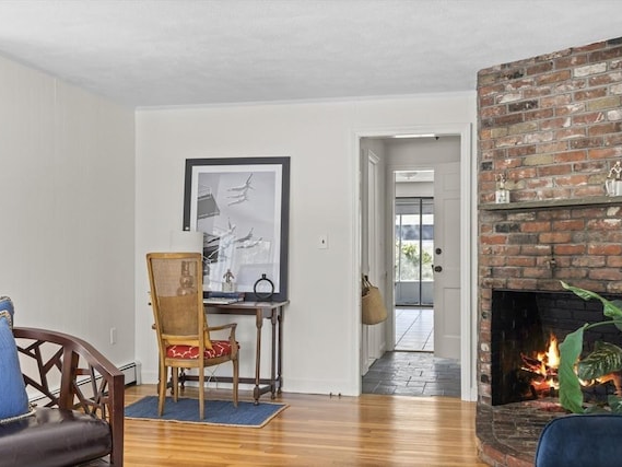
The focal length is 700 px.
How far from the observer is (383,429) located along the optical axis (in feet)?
14.8

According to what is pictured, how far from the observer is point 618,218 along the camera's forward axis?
3.94 metres

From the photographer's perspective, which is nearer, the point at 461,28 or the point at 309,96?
the point at 461,28

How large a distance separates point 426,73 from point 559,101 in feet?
2.95

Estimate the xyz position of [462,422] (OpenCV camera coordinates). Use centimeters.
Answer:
(101, 126, 465)

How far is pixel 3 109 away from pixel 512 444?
11.7 feet

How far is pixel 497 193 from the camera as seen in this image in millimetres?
4474

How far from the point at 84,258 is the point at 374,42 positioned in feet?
8.79

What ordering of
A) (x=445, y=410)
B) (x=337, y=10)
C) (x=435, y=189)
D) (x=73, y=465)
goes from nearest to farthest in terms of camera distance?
(x=73, y=465) < (x=337, y=10) < (x=445, y=410) < (x=435, y=189)

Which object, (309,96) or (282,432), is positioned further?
(309,96)

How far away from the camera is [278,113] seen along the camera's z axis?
5640 mm

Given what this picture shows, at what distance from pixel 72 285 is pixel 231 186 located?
1.48 m

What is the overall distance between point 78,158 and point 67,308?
1.09 m

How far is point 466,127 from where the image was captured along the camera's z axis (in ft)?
17.2

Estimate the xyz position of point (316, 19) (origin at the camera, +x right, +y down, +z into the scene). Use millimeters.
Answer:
(28, -1094, 3557)

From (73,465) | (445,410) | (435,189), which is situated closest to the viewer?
(73,465)

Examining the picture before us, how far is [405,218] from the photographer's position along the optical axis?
12976mm

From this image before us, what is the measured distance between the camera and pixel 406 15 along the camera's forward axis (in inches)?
138

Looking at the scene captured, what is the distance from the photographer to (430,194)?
41.6 ft

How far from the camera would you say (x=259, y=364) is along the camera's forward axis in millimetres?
5370

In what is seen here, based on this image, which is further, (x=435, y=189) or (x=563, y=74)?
(x=435, y=189)

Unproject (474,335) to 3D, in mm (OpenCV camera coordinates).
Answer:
(1222, 758, 5196)

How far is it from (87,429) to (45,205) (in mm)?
2282
